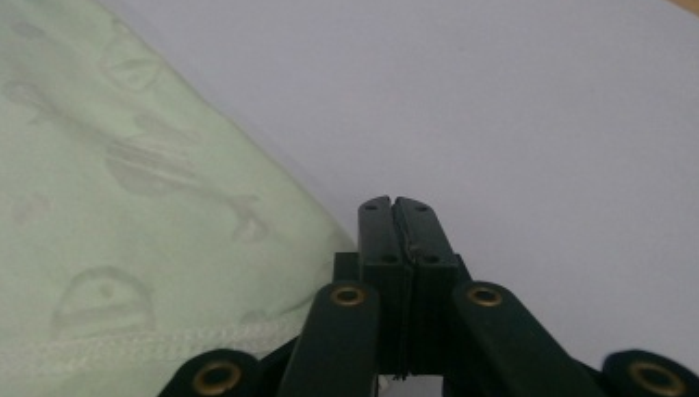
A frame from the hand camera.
(1) How far back from the lens is point column 110, row 82, in m?
Solution: It's roughly 0.127 meters from the lens.
(2) Which of point column 258, row 97 and point column 573, row 52 is at the front, depth-wise?
Solution: Point column 258, row 97, by the look of it.
(3) Distance of point column 26, row 132 from the lens, in m?
Solution: 0.101 meters from the camera.
